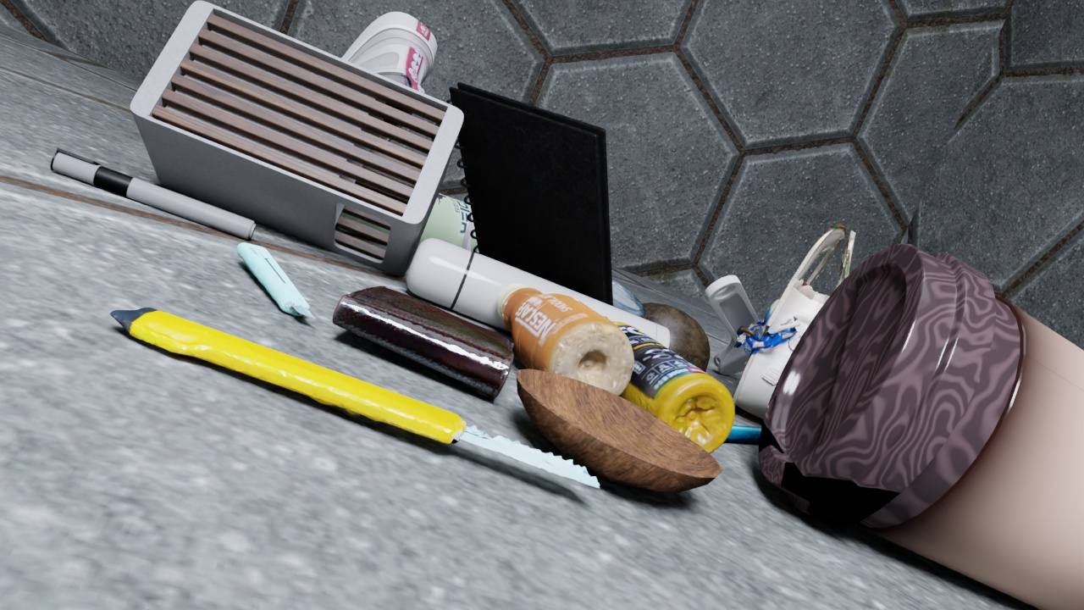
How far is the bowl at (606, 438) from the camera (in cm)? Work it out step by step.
Edge pixels: (516, 375), (718, 475)
Real size parallel to the image plane: about 11.3 cm
Apparent size = sqrt((718 - 516)^2 + (475 - 375)^2) = 225 px
Focal length: about 780 px
Distance from the camera = focal length * real size / apparent size = 780 * 11.3 / 225 = 39.2 cm
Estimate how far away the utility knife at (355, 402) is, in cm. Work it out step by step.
Edge pixels: (111, 313), (595, 476)
Real size parallel to the image plane: about 21.0 cm
Apparent size = sqrt((595 - 111)^2 + (476 - 313)^2) = 511 px
Distance from the camera = focal length * real size / apparent size = 780 * 21.0 / 511 = 32.1 cm
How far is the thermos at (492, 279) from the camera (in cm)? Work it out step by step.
Edge pixels: (416, 246), (671, 346)
Real size parallel to the image plane: about 23.0 cm
Apparent size = sqrt((671 - 416)^2 + (346 - 246)^2) = 274 px
Distance from the camera = focal length * real size / apparent size = 780 * 23.0 / 274 = 65.5 cm
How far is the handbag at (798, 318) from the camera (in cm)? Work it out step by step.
Edge pixels: (846, 228), (739, 409)
Real size parallel to the image plane: about 20.2 cm
Apparent size = sqrt((846 - 739)^2 + (409 - 228)^2) = 210 px
Distance from the camera = focal length * real size / apparent size = 780 * 20.2 / 210 = 75.0 cm
